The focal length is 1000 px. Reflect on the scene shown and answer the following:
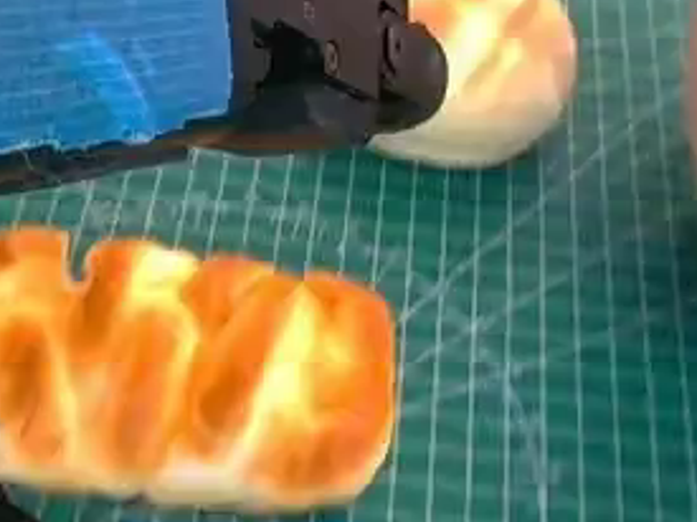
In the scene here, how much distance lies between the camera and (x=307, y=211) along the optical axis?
294mm

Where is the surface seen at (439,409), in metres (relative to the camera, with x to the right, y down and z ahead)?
(0.023, 0.039, 0.264)

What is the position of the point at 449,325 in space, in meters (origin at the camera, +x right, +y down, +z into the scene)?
(0.027, 0.018, 0.278)

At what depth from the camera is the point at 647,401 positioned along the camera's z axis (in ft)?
0.892

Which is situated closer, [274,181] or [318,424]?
[318,424]

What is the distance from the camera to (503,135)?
0.291 meters

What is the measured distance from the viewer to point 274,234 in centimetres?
28.8

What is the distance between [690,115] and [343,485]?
0.132 meters

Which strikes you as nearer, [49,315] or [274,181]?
[49,315]

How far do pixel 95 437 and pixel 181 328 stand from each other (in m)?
0.031

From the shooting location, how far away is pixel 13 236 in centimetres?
23.3

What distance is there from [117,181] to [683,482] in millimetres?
176

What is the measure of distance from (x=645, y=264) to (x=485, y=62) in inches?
2.95

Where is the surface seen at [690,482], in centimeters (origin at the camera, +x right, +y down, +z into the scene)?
(8.6, 5.6, 26.0)

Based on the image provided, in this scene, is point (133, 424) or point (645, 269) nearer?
point (133, 424)

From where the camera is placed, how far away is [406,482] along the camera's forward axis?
251 millimetres

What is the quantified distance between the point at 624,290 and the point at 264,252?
4.03 inches

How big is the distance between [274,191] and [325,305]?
0.076m

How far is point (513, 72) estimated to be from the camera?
0.282 m

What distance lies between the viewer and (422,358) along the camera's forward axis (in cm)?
27.1

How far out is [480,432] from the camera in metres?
0.261
